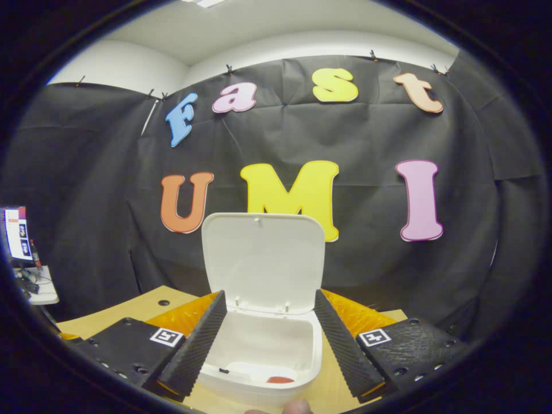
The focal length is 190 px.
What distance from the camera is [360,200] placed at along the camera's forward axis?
541 mm

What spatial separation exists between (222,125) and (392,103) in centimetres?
72.3

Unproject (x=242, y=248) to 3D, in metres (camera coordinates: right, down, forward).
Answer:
(-0.051, 0.071, 0.267)

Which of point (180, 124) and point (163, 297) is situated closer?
point (163, 297)

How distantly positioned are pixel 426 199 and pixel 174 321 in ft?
2.215

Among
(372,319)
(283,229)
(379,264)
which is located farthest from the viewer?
(379,264)

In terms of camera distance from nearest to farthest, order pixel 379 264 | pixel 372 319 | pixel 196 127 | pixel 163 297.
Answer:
pixel 372 319 → pixel 379 264 → pixel 163 297 → pixel 196 127

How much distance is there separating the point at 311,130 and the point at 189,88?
89.3 centimetres

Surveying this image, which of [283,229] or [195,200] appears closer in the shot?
[283,229]

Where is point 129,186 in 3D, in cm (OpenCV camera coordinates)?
(-87.1, -14.9, 82.7)

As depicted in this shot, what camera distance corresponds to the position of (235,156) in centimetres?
68.3

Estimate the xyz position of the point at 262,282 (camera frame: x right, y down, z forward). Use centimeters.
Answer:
(-2.2, 13.9, 27.5)

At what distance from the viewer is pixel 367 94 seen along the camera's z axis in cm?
53.2

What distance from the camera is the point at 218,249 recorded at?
274mm

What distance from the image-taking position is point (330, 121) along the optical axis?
0.583 metres

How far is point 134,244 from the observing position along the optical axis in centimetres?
83.2

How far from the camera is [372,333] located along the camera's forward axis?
61mm

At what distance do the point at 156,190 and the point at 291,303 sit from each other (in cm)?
88.9

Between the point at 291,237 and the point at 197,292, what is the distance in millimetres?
721

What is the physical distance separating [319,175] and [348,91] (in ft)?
1.446

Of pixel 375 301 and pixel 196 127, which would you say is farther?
pixel 196 127

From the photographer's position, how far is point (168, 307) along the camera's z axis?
0.563 metres

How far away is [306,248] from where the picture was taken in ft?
0.814
